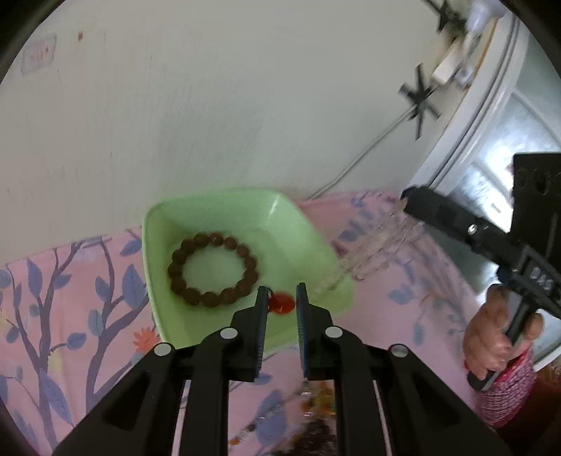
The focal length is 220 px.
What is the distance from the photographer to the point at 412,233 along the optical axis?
1.460ft

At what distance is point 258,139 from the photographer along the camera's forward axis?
0.21m

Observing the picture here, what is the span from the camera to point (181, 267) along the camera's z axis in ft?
0.68

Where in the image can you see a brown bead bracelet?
(214, 268)

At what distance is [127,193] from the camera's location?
0.561 ft

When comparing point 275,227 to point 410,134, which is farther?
point 410,134

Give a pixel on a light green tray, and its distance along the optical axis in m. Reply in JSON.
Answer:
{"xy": [224, 210], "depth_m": 0.248}

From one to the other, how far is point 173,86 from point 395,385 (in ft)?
0.71

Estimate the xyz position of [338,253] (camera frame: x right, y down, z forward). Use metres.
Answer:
(0.084, 0.022, 0.309)

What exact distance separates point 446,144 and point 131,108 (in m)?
0.68

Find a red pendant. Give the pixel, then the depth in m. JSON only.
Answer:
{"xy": [281, 303], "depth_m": 0.121}

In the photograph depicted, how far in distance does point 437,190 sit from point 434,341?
0.45 meters

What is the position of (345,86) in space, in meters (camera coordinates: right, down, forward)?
(0.075, -0.179, 0.199)

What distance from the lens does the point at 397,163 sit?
1.373 ft

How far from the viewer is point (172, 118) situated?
5.67 inches

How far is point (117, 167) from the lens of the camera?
0.14 m

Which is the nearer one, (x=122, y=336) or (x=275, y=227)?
(x=122, y=336)

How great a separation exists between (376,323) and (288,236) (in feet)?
0.52

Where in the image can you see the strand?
(379, 253)

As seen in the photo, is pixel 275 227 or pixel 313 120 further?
pixel 275 227

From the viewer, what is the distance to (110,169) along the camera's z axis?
5.56 inches
